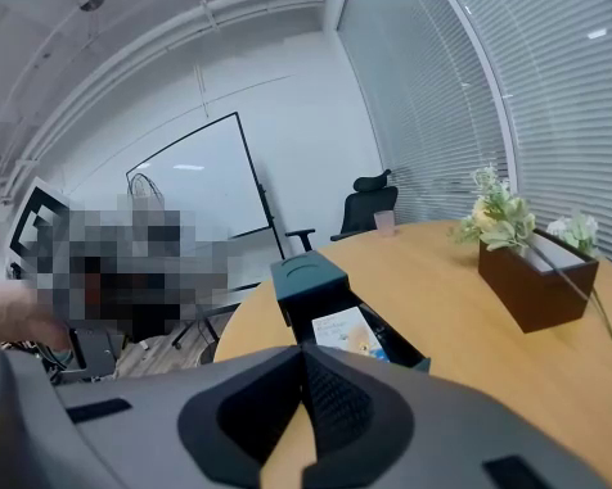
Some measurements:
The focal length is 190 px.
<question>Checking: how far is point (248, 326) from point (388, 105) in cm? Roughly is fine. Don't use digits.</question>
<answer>One hundred fifty centimetres.</answer>
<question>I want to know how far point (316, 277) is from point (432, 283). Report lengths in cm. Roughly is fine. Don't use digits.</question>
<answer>Twenty-five centimetres.</answer>
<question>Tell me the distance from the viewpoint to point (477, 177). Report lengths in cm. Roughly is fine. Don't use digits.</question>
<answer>Thirty centimetres.</answer>
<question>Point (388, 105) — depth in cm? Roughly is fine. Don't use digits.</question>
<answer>One hundred eleven centimetres.</answer>
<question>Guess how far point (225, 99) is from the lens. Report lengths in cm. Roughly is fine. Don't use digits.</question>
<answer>One hundred fifty-three centimetres.</answer>
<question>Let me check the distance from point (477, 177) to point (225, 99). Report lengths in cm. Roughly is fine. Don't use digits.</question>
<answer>Two hundred seven centimetres.</answer>
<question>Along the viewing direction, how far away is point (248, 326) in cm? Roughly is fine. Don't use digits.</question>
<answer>Forty-one centimetres.</answer>
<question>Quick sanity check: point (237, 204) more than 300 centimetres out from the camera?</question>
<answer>No.</answer>
